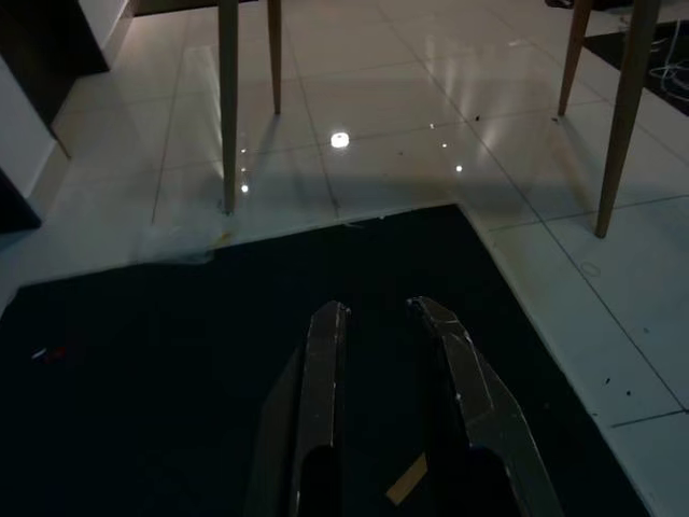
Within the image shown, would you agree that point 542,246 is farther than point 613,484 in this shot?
Yes

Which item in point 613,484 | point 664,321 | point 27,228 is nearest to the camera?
point 613,484

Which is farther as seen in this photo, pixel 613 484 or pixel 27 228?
pixel 27 228

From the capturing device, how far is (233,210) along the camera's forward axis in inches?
49.59

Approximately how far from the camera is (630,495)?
742 mm

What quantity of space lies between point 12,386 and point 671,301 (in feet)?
4.793

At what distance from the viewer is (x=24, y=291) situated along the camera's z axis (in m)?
1.100

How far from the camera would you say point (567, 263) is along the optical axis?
107.4 centimetres

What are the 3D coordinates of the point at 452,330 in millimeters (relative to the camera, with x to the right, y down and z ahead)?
(21, 14, 91)

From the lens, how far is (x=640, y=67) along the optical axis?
888mm

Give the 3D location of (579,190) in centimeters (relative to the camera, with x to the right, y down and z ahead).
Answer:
(65.6, -20.0, 124.0)

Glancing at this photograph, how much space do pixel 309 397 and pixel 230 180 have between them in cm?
119.7

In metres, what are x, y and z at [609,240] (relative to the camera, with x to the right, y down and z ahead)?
(0.665, -0.050, 1.111)

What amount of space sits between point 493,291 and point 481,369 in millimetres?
999

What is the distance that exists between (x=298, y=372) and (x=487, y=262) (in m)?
1.062

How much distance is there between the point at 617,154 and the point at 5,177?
5.021 feet

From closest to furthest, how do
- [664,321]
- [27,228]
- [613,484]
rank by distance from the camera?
[613,484] → [664,321] → [27,228]

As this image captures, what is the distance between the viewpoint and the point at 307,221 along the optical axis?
1215 mm

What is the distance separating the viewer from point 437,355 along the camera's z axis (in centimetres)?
8.5

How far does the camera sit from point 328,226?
1193 mm

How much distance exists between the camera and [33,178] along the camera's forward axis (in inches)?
49.54

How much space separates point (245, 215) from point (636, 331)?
1.000 m

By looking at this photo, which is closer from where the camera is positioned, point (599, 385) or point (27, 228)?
point (599, 385)
